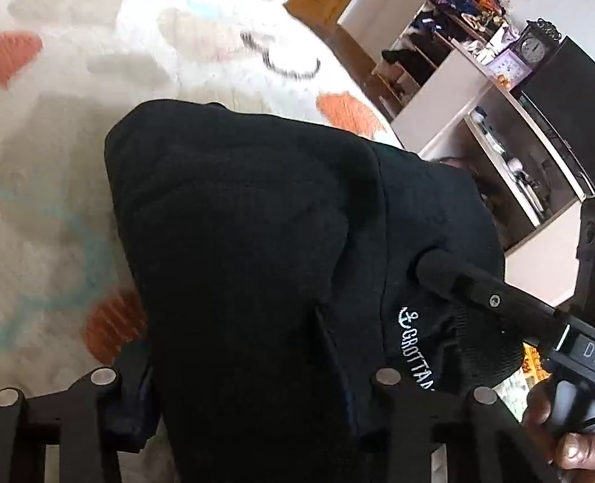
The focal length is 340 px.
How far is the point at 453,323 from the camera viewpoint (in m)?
0.143

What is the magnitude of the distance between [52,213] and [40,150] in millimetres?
45

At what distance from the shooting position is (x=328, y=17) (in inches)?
102.69

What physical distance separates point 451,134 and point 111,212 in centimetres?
158.8

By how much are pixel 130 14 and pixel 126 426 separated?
36.5 cm

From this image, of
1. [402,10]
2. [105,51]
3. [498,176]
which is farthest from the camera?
[402,10]

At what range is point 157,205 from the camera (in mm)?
111

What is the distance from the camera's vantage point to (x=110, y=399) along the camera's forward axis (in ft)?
0.222

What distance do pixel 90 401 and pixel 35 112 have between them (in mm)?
186

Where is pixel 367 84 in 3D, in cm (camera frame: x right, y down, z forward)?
(51.5, -107.0, 214.9)

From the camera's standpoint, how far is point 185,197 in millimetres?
111

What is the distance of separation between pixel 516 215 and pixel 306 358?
5.178 ft

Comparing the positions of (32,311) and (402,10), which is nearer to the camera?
(32,311)

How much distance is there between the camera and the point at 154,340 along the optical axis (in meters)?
0.090

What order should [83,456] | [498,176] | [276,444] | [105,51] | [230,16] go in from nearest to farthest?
[83,456], [276,444], [105,51], [230,16], [498,176]

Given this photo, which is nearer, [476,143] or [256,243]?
[256,243]

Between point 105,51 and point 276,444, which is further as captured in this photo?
point 105,51

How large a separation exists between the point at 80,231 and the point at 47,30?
0.713ft

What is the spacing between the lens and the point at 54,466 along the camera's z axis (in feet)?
0.269

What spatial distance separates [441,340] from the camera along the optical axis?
14.1cm

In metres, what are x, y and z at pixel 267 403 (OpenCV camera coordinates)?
(-0.007, 0.046, 0.089)

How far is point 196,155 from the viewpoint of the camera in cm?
12.3

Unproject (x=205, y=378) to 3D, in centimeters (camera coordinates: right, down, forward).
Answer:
(-2.5, 3.9, 8.8)
